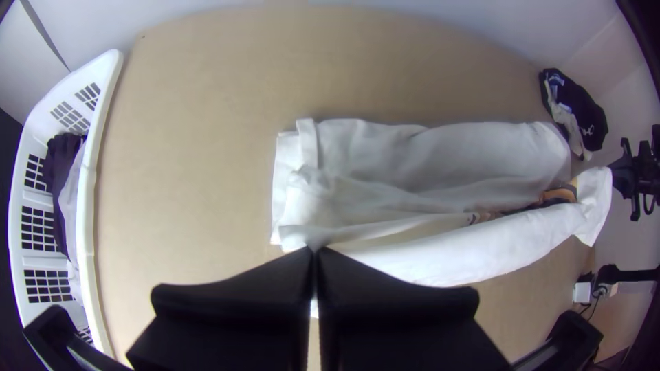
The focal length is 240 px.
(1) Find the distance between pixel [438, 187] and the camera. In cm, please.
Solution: 23.0 centimetres.
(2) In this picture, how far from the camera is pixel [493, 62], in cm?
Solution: 36.7 centimetres.
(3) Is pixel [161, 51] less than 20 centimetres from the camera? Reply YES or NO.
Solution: NO.
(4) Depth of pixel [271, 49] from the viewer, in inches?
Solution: 11.1 inches.
